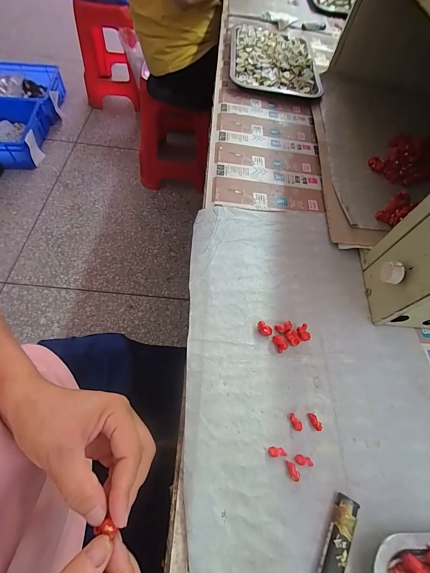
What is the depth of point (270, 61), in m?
0.64
